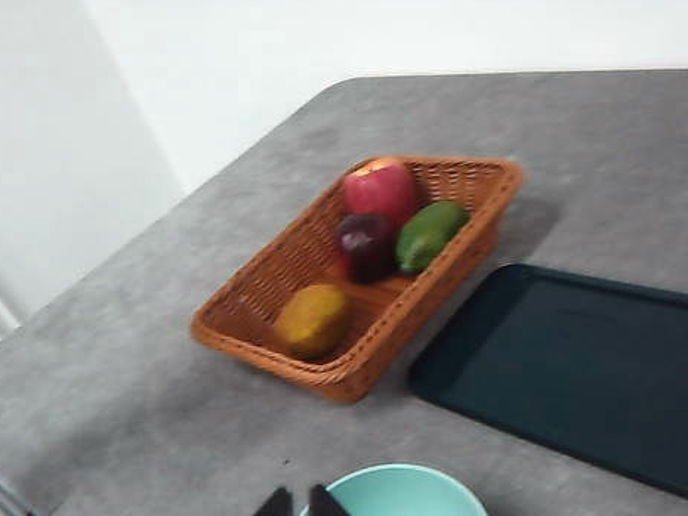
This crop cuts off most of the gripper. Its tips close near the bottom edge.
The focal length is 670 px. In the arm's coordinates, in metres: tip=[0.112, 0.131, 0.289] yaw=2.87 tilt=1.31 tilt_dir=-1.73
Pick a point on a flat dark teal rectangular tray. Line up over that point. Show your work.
Flat dark teal rectangular tray: at (619, 380)
Where the gripper would land: below the picture
Offset right in the picture ≈ 0.130 m
Offset up in the picture ≈ 0.273 m
Picture right, in the arm's axes = (cos(yaw), sin(yaw)) = (cos(2.87), sin(2.87)) = (-0.963, 0.268)
Picture up, in the arm's axes = (-sin(yaw), cos(yaw)) = (-0.268, -0.963)
Move = offset right × picture right + offset up × picture up = 0.130 × (-0.963, 0.268) + 0.273 × (-0.268, -0.963) = (-0.198, -0.228) m
New position = tip + move = (0.112, 0.131) + (-0.198, -0.228) = (-0.086, -0.097) m
Distance to move = √((-0.198)² + (-0.228)²) = 0.302 m
Already lined up (within 0.02 m)? 0.302 ≥ 0.02, so no
